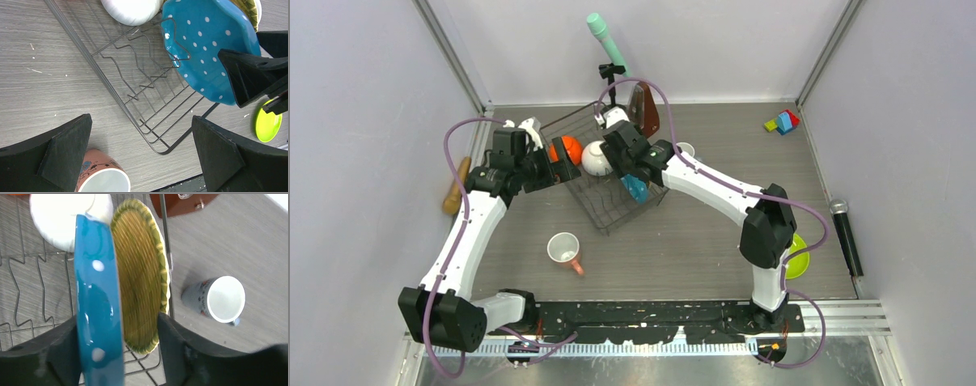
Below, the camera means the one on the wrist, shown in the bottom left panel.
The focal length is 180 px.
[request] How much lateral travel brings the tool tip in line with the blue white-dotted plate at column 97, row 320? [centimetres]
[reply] left by 1.3
